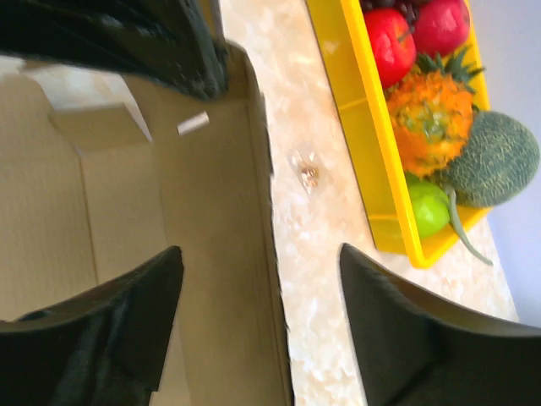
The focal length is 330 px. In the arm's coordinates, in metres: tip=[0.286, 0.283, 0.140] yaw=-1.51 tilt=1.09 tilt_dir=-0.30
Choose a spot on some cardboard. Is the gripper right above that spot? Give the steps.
Cardboard: pixel (96, 198)
Going straight down, the gripper lands at: (170, 245)
Error right in the image ≈ -0.052 m
Error up in the image ≈ 0.032 m
Image right, in the arm's axes = (cos(yaw), sin(yaw)) = (cos(-1.51), sin(-1.51)) = (0.061, -0.998)
Image up, in the arm's axes = (-sin(yaw), cos(yaw)) = (0.998, 0.061)
Move = error right · image right + error up · image up = -0.052 · (0.061, -0.998) + 0.032 · (0.998, 0.061) = (0.029, 0.054) m
Goal = tip + move = (0.286, 0.283) + (0.029, 0.054) = (0.315, 0.337) m
Length of the move = √(0.029² + 0.054²) = 0.061 m
Lined up (within 0.02 m)? 0.061 ≥ 0.02, so no
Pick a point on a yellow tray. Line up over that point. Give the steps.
Yellow tray: pixel (336, 20)
Going straight down, the gripper lands at: (170, 245)
Error right in the image ≈ 0.137 m
Error up in the image ≈ 0.214 m
Image right, in the arm's axes = (cos(yaw), sin(yaw)) = (cos(-1.51), sin(-1.51)) = (0.061, -0.998)
Image up, in the arm's axes = (-sin(yaw), cos(yaw)) = (0.998, 0.061)
Move = error right · image right + error up · image up = 0.137 · (0.061, -0.998) + 0.214 · (0.998, 0.061) = (0.222, -0.124) m
Goal = tip + move = (0.286, 0.283) + (0.222, -0.124) = (0.508, 0.159) m
Length of the move = √(0.222² + (-0.124)²) = 0.254 m
Lined up before moving (within 0.02 m)? 0.254 ≥ 0.02, so no
